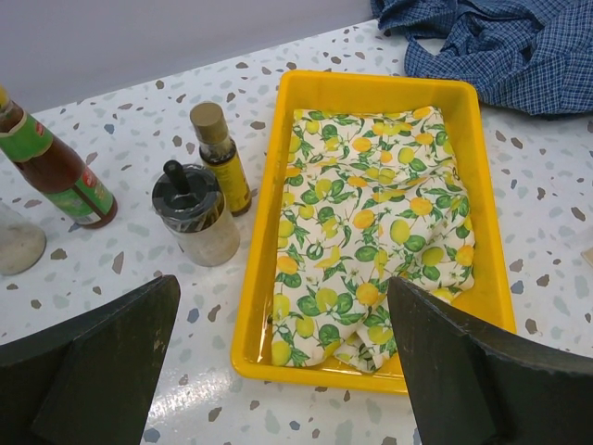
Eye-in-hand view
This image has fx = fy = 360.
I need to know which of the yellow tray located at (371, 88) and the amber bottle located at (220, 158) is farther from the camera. the yellow tray
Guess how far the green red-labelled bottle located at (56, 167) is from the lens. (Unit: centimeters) 34.2 centimeters
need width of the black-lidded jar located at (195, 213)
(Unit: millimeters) 59 millimeters
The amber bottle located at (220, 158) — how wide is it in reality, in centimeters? 3.2 centimeters
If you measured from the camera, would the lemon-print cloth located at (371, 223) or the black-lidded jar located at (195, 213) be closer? the black-lidded jar
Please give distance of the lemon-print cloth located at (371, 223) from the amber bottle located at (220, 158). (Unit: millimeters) 162 millimeters
